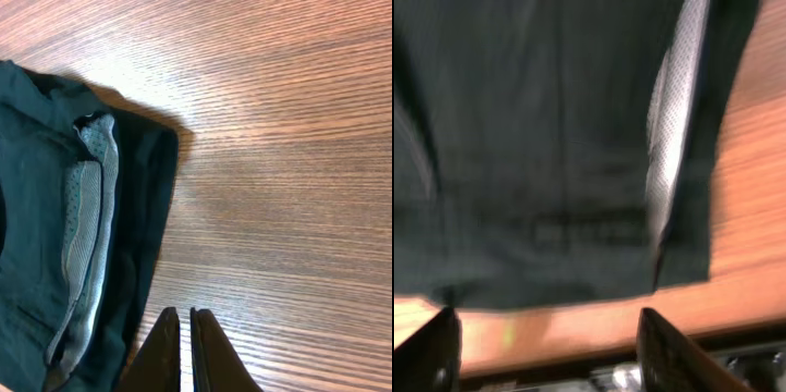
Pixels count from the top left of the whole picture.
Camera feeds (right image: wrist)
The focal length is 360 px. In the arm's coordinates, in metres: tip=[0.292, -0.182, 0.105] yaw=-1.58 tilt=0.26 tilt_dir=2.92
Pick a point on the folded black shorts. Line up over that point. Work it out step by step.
Folded black shorts: at (474, 165)
Spot straight below the gripper: (563, 115)
Error right in the picture ≈ -0.051 m
Error up in the picture ≈ -0.033 m
Picture right, in the arm's axes = (cos(yaw), sin(yaw)) = (cos(-1.58), sin(-1.58)) = (-0.009, -1.000)
Picture up, in the arm's axes = (-sin(yaw), cos(yaw)) = (1.000, -0.009)
Move = error right · picture right + error up · picture up = -0.051 · (-0.009, -1.000) + (-0.033) · (1.000, -0.009) = (-0.033, 0.051) m
Goal = tip + move = (0.292, -0.182) + (-0.033, 0.051) = (0.259, -0.131) m
Length of the move = √((-0.033)² + 0.051²) = 0.061 m
Lined up before moving (within 0.02 m)? 0.061 ≥ 0.02, so no
